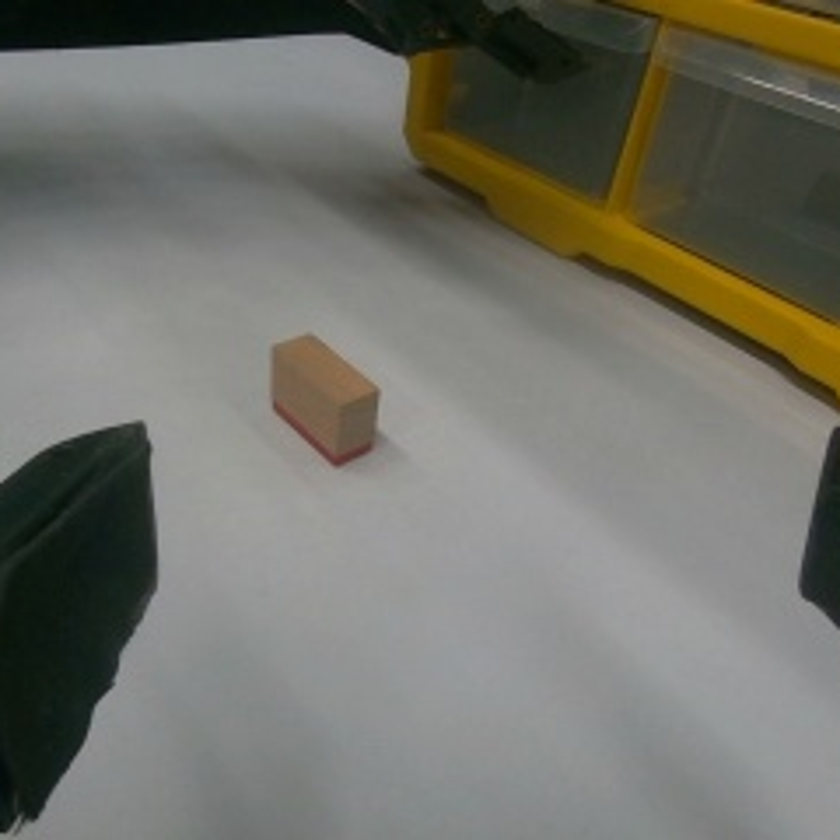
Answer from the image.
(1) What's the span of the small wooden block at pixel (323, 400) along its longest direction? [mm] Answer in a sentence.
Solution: The object referred to as the small wooden block at pixel (323, 400) is roughly 42 mm long.
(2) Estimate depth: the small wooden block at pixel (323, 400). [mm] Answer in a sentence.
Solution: From the viewpoint of this photo, the small wooden block at pixel (323, 400) is 223 mm away.
